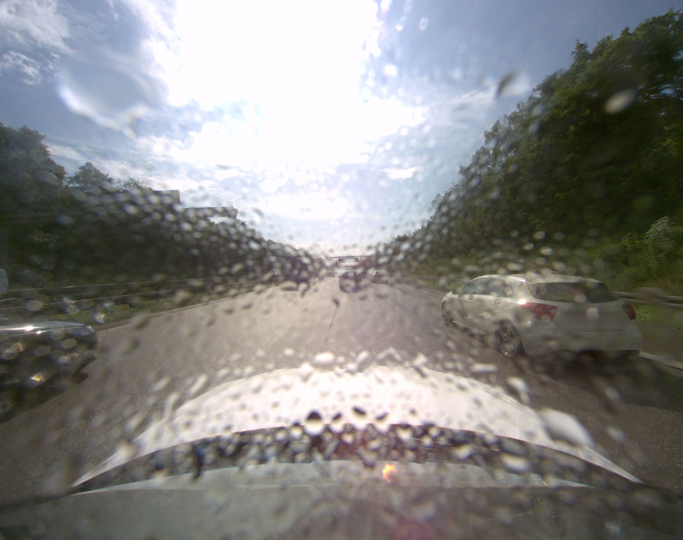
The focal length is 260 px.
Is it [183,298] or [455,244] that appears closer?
[183,298]

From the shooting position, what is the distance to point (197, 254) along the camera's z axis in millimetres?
60492

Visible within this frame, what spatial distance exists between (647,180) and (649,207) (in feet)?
5.26

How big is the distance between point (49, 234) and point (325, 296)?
33.6 m

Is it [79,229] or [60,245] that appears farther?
[79,229]

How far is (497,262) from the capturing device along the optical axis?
75.8ft

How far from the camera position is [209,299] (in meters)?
13.6

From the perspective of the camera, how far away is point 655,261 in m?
10.7

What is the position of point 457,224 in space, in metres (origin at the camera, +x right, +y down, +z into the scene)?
(13.69, -5.33, 31.57)

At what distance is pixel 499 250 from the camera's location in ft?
89.2

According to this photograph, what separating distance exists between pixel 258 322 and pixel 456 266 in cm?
2802

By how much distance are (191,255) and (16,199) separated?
33.2 m

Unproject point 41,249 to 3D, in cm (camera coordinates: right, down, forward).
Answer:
(-3722, -229, 3118)

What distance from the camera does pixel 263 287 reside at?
22.4 metres

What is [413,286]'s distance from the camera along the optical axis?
2330 cm

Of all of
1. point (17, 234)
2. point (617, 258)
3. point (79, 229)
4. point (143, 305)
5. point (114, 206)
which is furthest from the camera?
point (79, 229)

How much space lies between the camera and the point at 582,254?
13.4 m

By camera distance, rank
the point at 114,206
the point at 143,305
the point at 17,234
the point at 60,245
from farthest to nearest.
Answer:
the point at 60,245
the point at 17,234
the point at 114,206
the point at 143,305

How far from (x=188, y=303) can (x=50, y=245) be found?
2967 cm

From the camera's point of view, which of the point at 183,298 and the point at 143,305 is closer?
the point at 143,305

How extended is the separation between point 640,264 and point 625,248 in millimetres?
1633

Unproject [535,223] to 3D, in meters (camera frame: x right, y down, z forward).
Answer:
(14.82, -3.49, 20.03)

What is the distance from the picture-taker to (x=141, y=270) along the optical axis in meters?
43.1
